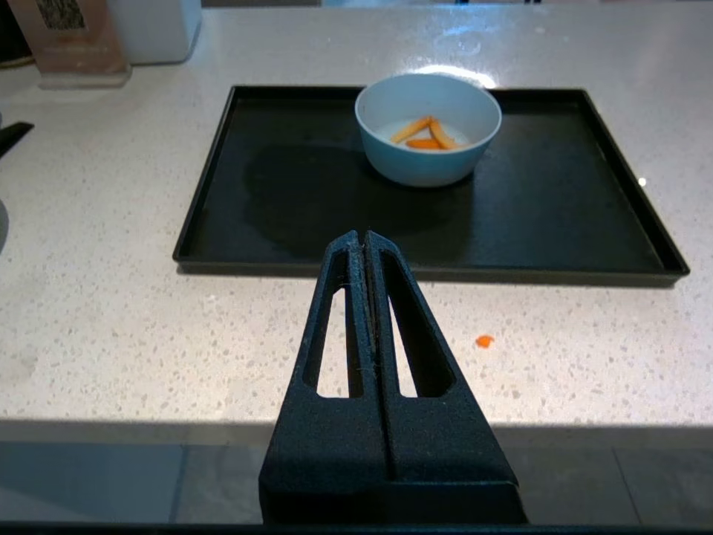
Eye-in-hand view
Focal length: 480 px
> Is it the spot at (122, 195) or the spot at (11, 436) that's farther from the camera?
the spot at (122, 195)
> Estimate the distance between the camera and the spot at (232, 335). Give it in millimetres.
325 millimetres
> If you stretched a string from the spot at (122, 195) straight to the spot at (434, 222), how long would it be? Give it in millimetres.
270 millimetres
